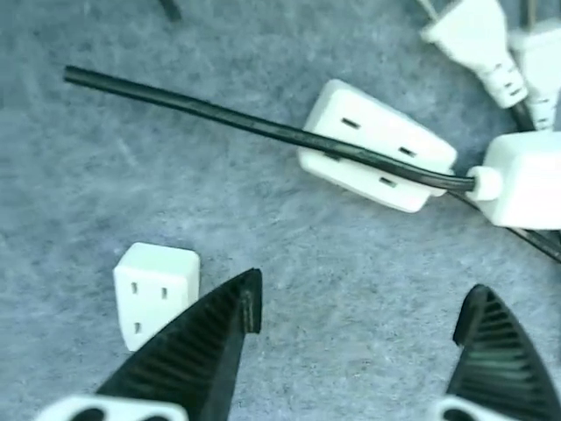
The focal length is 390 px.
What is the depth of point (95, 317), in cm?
18.5
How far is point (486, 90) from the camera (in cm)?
14.2
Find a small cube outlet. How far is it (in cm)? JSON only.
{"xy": [156, 284], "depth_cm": 16.2}
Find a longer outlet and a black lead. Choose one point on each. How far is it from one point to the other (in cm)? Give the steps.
Longer outlet: pixel (377, 145), depth ≈ 13.3 cm
Black lead: pixel (192, 107), depth ≈ 12.8 cm
Gap across the image ≈ 6.2 cm
Depth gap = 13.3 − 12.8 = 0.5 cm
Total distance = √(gap across the image² + depth gap²) = √(6.2² + 0.5²) = 6.2 cm
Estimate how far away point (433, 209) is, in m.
0.169
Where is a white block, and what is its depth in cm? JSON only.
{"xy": [527, 180], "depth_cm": 13.0}
